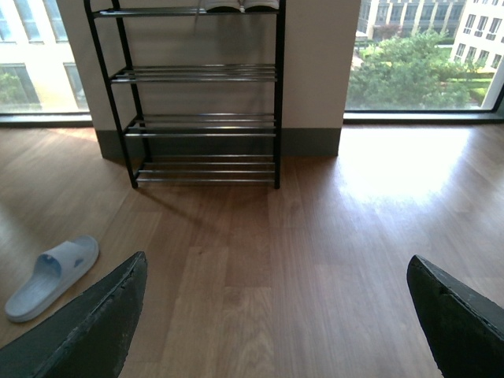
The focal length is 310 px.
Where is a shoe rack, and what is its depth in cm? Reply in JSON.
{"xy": [266, 163], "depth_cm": 117.4}
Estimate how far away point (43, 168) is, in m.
1.204
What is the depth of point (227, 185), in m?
1.083
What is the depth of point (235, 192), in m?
1.042
